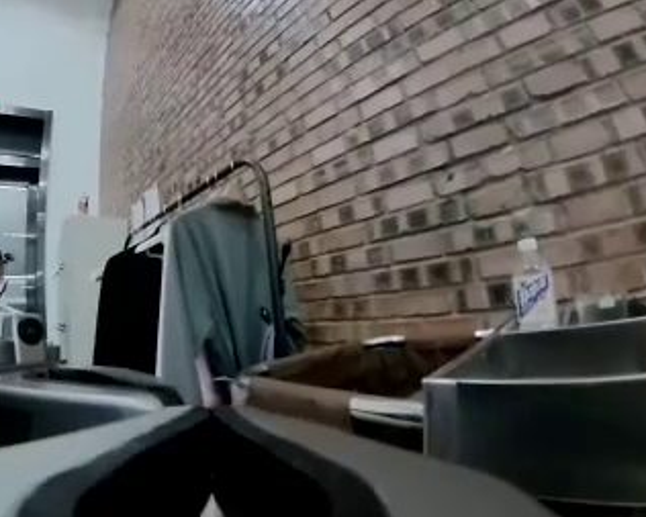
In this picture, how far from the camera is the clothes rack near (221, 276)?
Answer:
roughly 635 millimeters
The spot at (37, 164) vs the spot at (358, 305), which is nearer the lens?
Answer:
the spot at (358, 305)
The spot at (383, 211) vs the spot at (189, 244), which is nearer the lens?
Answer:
the spot at (189, 244)
